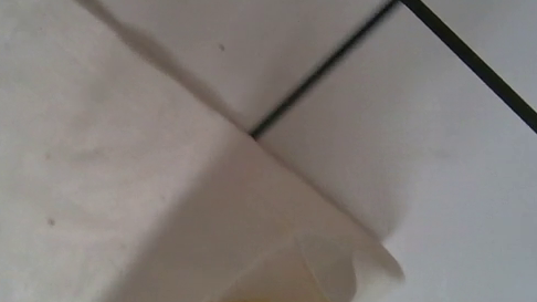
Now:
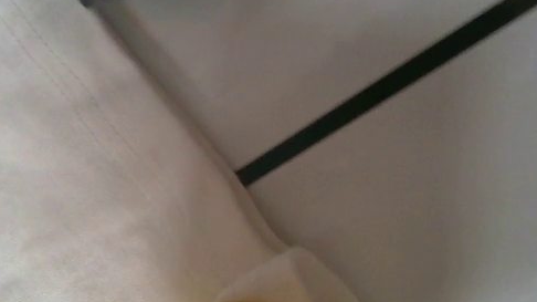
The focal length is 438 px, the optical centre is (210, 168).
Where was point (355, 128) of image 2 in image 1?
out of view
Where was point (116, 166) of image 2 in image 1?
out of view
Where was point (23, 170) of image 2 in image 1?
out of view
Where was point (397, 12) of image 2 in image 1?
out of view
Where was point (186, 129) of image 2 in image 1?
out of view
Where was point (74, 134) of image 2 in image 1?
out of view
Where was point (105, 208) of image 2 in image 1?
[2, 20]
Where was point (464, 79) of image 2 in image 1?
out of view
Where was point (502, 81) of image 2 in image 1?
out of view
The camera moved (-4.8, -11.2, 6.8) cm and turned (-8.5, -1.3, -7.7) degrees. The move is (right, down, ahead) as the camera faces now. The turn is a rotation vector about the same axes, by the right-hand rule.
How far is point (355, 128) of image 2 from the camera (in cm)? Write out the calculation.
Same point in image 1: out of view, so can't triangulate
Depth ≈ 8.2 cm
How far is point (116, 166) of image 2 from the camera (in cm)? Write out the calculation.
Same point in image 1: out of view, so can't triangulate
Depth ≈ 10.5 cm
